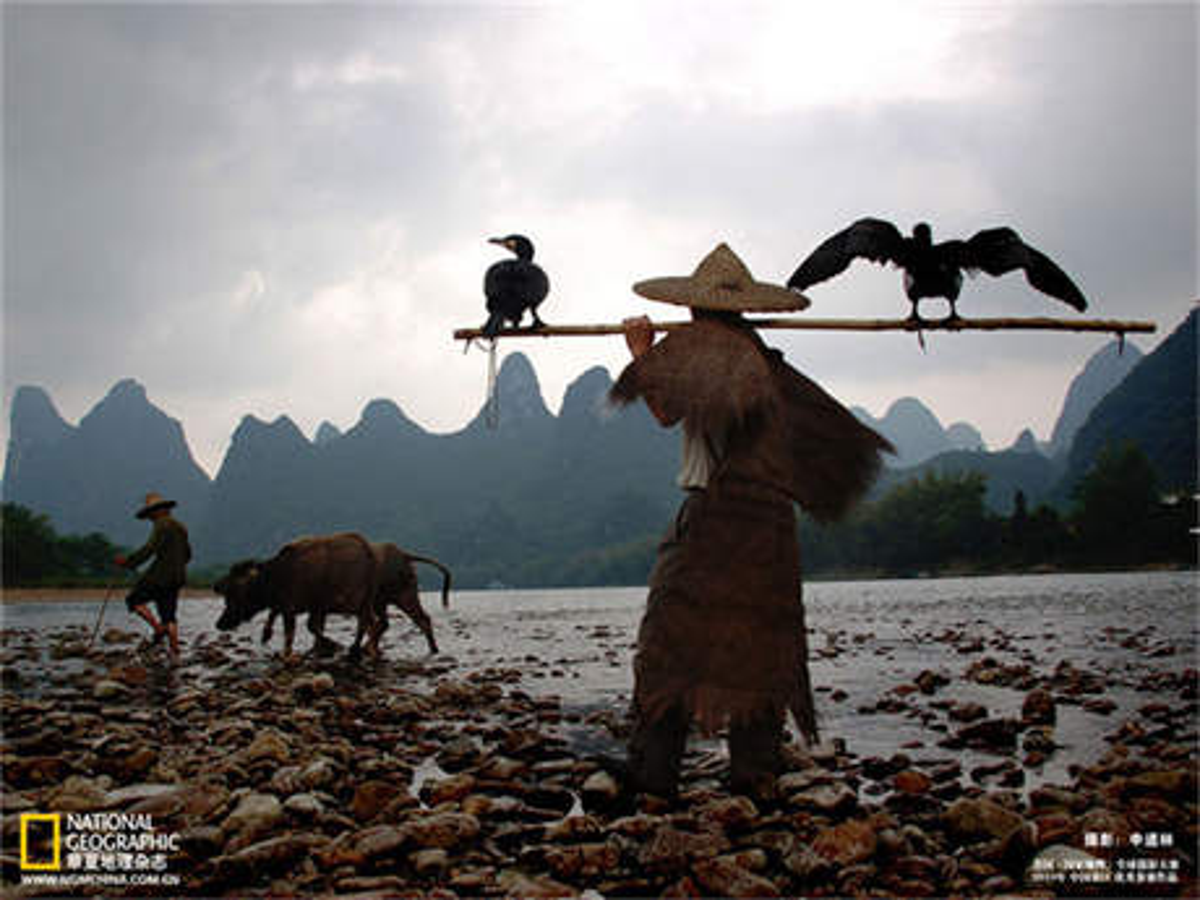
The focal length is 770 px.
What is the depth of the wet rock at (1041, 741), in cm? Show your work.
Opposite edges: (1020, 746), (1058, 746)
Physical size ≈ 23.9 cm
Size in pixels = 1058 - 1020 = 38 px
Depth = focal length × physical size / size in pixels = 770 × 23.9 / 38 = 484.3 cm
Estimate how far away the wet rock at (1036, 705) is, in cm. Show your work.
Opposite edges: (1038, 689), (1038, 726)
Physical size ≈ 27.3 cm
Size in pixels = 726 - 689 = 37 px
Depth = focal length × physical size / size in pixels = 770 × 27.3 / 37 = 568.1 cm
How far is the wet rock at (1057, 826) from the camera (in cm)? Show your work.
Opposite edges: (1035, 829), (1081, 824)
Physical size ≈ 18.7 cm
Size in pixels = √((1081 - 1035)² + (829 - 824)²) = 46 px
Depth = focal length × physical size / size in pixels = 770 × 18.7 / 46 = 313.0 cm
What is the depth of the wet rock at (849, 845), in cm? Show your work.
Opposite edges: (812, 842), (878, 842)
Physical size ≈ 26.3 cm
Size in pixels = 878 - 812 = 66 px
Depth = focal length × physical size / size in pixels = 770 × 26.3 / 66 = 306.8 cm
